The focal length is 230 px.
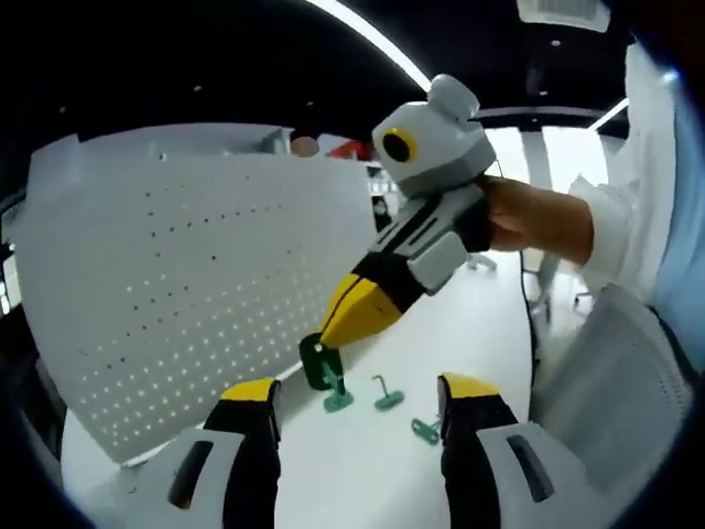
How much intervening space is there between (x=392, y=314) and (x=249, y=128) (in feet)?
11.172

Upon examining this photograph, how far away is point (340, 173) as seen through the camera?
1.540 ft

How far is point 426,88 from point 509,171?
9.813ft

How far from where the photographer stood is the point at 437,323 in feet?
1.528

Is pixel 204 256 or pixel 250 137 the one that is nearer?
pixel 204 256

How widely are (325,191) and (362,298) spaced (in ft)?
1.187

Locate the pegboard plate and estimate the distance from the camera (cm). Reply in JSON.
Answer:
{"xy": [187, 298], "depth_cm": 24.4}

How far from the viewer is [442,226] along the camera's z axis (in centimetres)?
12.1

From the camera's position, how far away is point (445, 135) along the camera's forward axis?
4.61 inches

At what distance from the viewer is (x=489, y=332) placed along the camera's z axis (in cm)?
38.8

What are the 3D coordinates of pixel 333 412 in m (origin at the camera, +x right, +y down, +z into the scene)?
(-0.031, 0.197, 0.280)

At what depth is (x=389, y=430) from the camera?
23.6cm

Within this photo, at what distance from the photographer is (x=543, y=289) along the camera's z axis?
0.695 m

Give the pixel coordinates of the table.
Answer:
(364,474)

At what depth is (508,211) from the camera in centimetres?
14.5

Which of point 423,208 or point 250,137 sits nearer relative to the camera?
point 423,208

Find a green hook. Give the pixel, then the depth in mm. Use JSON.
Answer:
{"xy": [325, 369], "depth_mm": 138}

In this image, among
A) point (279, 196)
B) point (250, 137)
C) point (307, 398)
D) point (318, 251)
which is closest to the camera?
point (307, 398)

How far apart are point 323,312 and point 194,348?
25.0 cm

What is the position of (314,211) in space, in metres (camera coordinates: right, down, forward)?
(-0.076, -0.108, 0.417)
